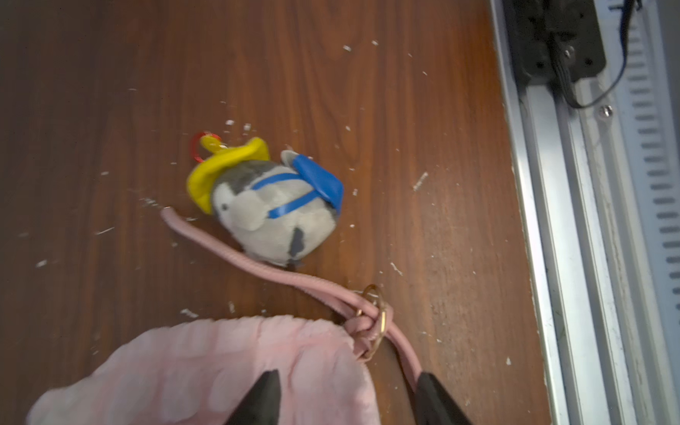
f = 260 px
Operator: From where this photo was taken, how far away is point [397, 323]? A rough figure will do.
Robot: 19 centimetres.
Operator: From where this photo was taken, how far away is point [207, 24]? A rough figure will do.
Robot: 23 centimetres.
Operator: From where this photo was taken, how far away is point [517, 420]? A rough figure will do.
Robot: 18 centimetres.
